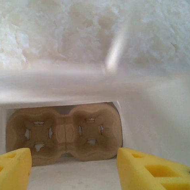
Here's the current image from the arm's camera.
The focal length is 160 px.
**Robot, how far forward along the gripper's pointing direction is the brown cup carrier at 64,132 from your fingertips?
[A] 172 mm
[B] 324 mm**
[A]

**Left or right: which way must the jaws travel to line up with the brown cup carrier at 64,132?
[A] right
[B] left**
[B]

